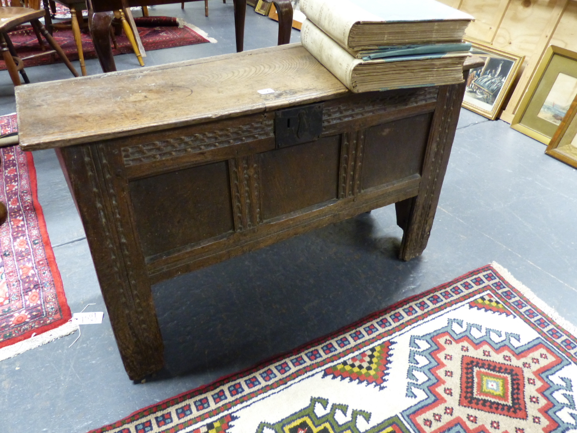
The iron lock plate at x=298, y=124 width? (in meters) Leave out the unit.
0.110
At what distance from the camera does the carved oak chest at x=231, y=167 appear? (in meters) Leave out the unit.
1.263
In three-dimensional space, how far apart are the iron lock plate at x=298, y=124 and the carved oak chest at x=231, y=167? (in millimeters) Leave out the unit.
165
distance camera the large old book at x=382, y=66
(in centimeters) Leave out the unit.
125.2
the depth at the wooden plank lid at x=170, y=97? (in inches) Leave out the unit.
48.6
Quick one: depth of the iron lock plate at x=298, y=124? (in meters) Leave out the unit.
1.271
